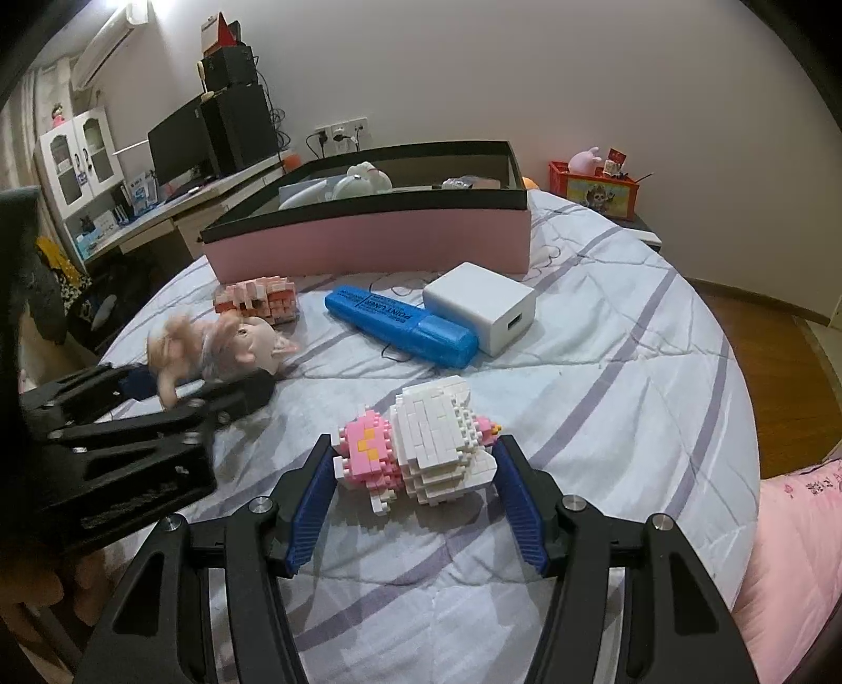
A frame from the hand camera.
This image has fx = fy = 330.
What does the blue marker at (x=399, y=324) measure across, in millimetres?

23 millimetres

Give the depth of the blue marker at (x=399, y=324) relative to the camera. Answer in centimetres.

16.3 centimetres

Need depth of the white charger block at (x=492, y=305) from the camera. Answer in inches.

6.0 inches

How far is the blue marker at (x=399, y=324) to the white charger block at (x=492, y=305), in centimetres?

4.7 centimetres

